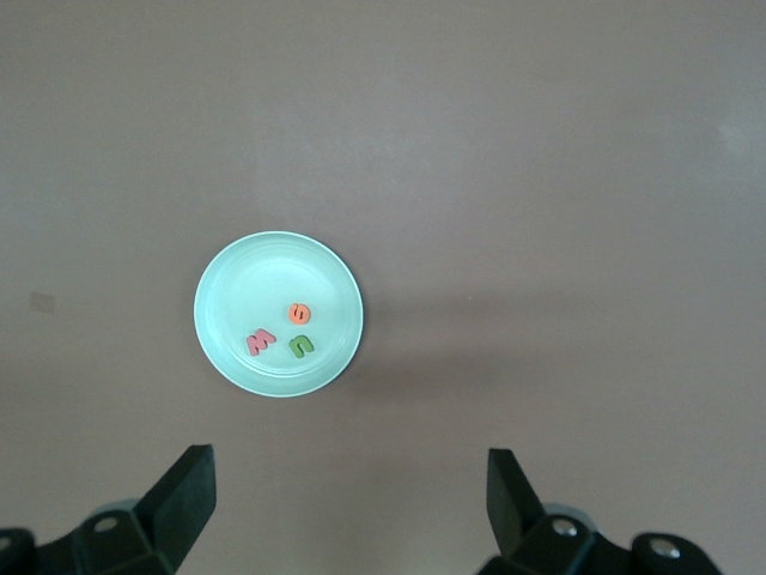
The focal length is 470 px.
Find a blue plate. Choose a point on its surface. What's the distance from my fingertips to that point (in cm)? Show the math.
Where the fingertips would meet: pixel (355, 458), depth ≈ 16.4 cm
Blue plate: pixel (278, 302), depth ≈ 56.1 cm
Ahead = object depth − fingertip depth = 56.1 − 16.4 = 39.7 cm
Right of the fingertips ≈ -12.0 cm
Down from the fingertips ≈ -4.4 cm
Distance = √(ahead² + right² + down²) = √(39.7² + (-12.0)² + (-4.4)²) = 41.7 cm
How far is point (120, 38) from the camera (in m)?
0.524
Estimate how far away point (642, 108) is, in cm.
52.8
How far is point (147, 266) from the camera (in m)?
0.562
